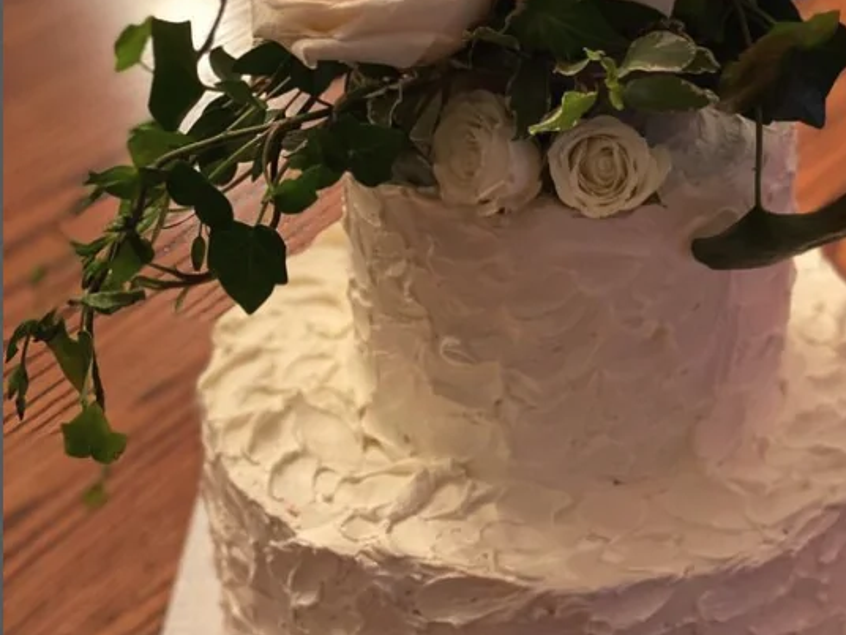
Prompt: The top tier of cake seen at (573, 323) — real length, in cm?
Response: 14.7 cm.

